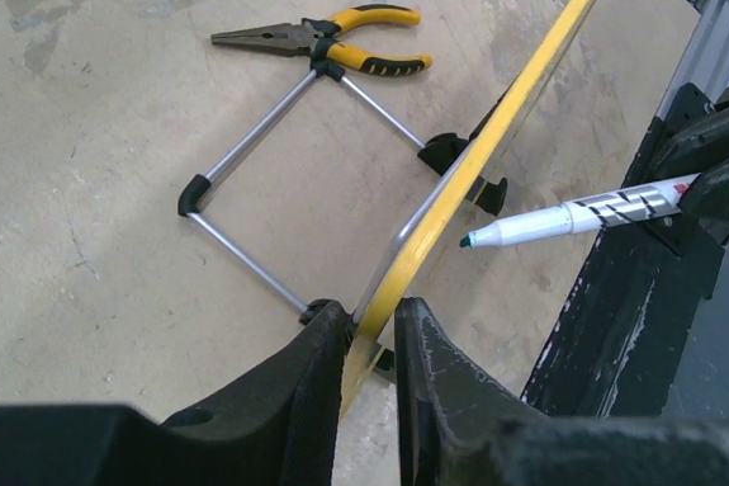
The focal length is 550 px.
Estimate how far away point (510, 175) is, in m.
0.438
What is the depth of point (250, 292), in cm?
32.3
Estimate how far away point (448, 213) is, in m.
0.130
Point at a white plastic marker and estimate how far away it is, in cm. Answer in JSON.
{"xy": [638, 203], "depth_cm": 15.4}
